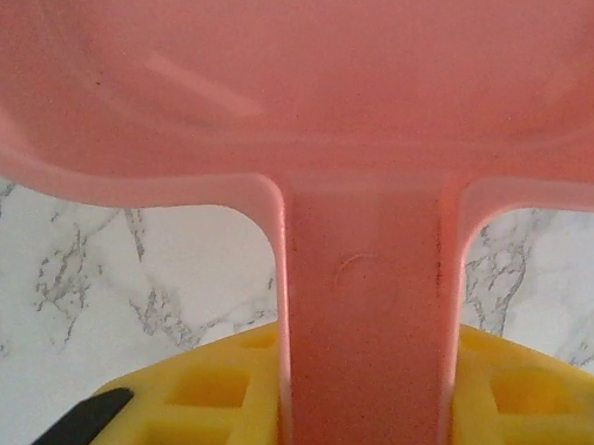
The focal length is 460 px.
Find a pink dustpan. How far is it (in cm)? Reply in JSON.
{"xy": [371, 87], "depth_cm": 9.1}
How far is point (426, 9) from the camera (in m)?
0.09
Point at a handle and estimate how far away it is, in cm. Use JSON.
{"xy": [369, 312], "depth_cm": 6.7}
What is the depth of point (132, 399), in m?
0.07
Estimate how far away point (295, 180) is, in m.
0.06
